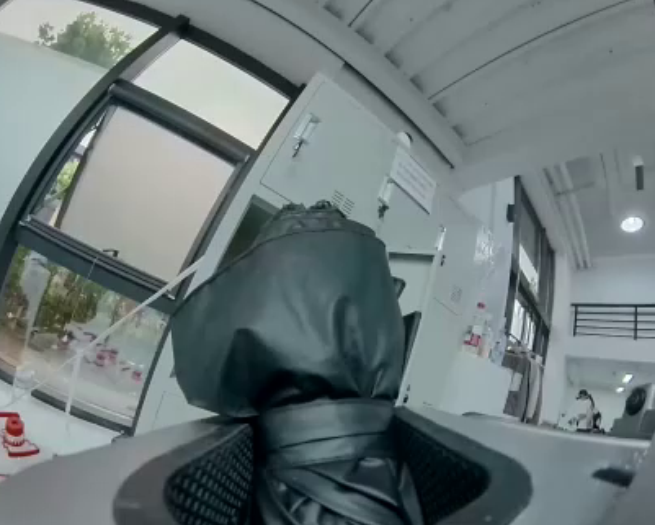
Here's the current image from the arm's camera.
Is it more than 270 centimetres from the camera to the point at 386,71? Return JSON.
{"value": false}
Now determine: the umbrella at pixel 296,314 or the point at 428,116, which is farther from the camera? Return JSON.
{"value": "point at 428,116"}
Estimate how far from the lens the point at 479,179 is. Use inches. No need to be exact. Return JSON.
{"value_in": 69}
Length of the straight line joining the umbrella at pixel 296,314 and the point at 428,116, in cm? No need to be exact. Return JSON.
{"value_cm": 201}
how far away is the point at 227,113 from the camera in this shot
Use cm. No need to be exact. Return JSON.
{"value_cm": 128}
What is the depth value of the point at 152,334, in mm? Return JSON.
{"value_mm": 1084}
